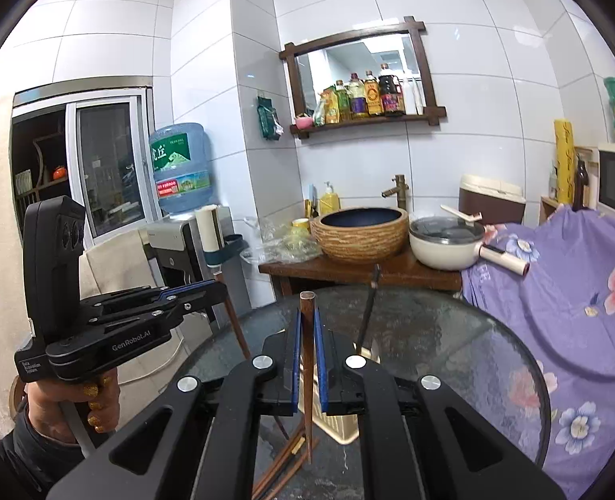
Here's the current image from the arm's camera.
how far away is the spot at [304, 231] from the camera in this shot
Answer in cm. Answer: about 108.7 centimeters
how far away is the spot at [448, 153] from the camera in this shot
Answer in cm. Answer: about 91.9 centimeters
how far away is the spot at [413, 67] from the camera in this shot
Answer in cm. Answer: about 83.3 centimeters
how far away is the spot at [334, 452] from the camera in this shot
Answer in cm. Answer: about 27.0 centimeters
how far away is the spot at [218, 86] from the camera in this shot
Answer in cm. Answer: about 86.8 centimeters
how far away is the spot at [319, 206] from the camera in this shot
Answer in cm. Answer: about 124.7 centimeters
